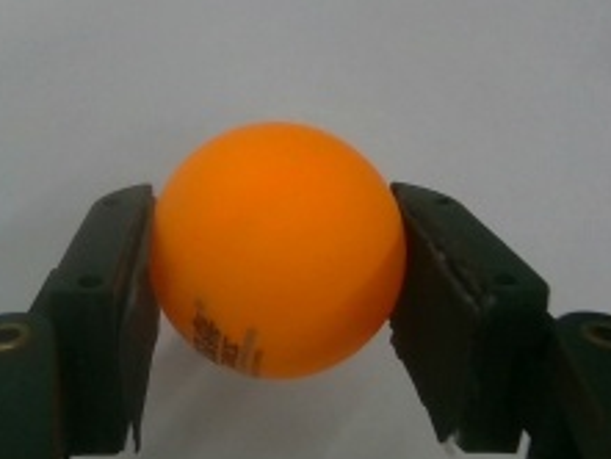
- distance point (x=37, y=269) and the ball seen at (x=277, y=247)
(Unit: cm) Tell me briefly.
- It's about 8.7 cm.
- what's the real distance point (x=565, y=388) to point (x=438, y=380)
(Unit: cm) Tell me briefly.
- That's roughly 1.8 cm.
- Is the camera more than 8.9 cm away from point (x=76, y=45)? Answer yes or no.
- yes
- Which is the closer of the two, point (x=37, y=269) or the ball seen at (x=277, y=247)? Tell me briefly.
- The ball seen at (x=277, y=247).
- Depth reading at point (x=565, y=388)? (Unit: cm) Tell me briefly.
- Estimated at 6.8 cm.
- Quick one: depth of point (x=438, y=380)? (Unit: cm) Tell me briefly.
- Roughly 8.2 cm from the viewpoint.
